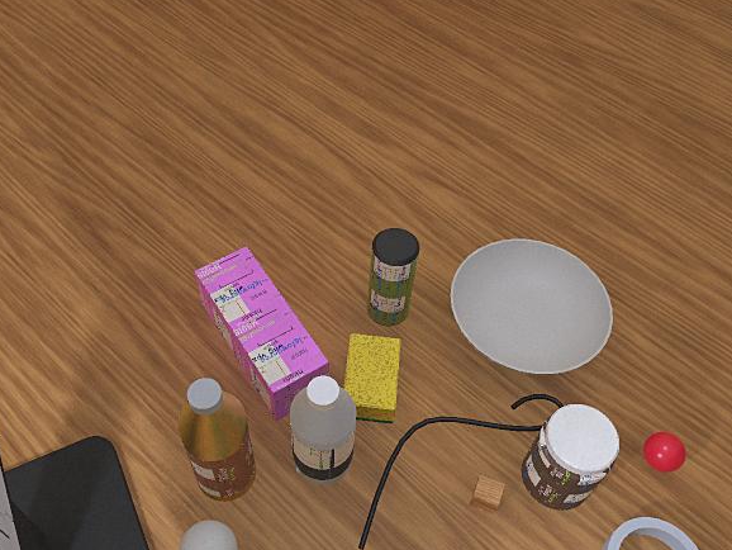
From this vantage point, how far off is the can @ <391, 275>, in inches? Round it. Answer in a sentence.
The camera is 33 in from the can @ <391, 275>.

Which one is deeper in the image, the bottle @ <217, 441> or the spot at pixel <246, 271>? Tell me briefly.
Farther: the spot at pixel <246, 271>

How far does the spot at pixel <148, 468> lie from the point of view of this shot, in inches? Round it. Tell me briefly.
Maybe 32 in.

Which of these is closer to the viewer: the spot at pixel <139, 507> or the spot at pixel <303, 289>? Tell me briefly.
The spot at pixel <139, 507>, I think.

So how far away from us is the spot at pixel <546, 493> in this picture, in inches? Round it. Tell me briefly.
31 in or so.

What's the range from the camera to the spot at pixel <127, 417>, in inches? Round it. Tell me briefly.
Estimated at 33 in.

